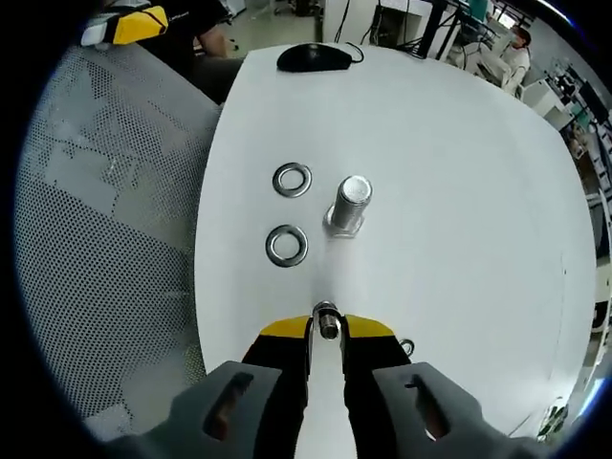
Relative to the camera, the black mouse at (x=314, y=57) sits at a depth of 0.214 m.
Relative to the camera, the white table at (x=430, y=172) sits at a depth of 0.188 m.
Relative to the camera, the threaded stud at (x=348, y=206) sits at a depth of 0.112 m.
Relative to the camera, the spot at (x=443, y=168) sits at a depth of 0.190 m.
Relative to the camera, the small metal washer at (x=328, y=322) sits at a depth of 0.112 m.
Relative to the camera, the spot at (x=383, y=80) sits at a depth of 0.231 m.
